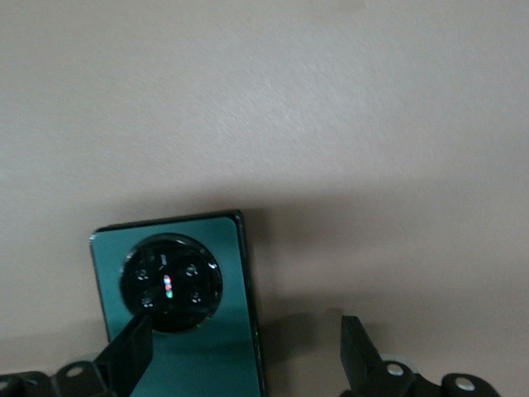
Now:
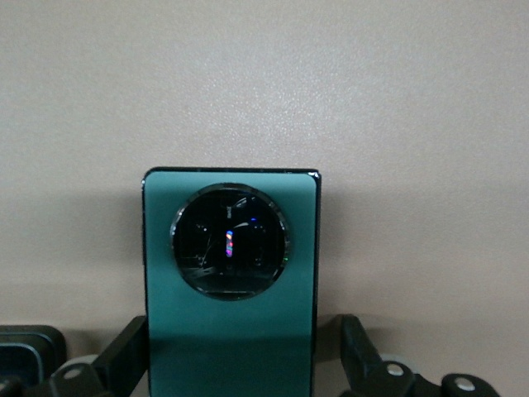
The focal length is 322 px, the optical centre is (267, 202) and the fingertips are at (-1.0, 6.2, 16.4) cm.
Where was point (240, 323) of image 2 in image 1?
[190, 352]
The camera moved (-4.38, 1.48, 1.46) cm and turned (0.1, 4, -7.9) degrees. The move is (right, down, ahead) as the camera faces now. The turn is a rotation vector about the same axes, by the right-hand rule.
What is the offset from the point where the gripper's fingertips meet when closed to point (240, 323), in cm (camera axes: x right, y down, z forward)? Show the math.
Match in image 1: (190, 352)
Lens distortion: small
With the camera's turn undone = (190, 352) rotated by (-0.1, -4, 7.9) degrees = (145, 342)
Disparity in x = 145 − 240 = -95 px
Pixels from centre = 145 − 267 = -122 px
Depth = (focal length × move right − pixels from centre × move ahead) / disparity = (322 × (-4.38) − (-122) × 1.46) / (-95) = (-1410.36 − (-178.12)) / (-95) = -1232.24 / (-95) = 13.0 cm
Right of the camera = (x − centre x) × depth / focal length = (240 − 267) × 13.0 / 322 = -1.1 cm
Down from the camera = (y − centre y) × depth / focal length = (323 − 202) × 13.0 / 322 = 4.9 cm
Offset = (right, down, depth) − fingertips = (-1.1, 4.9, 13.0) − (-1.0, 6.2, 16.4) = (-0.1, -1.3, -3.4) cm
Would closing now pinch that exact spot? maybe
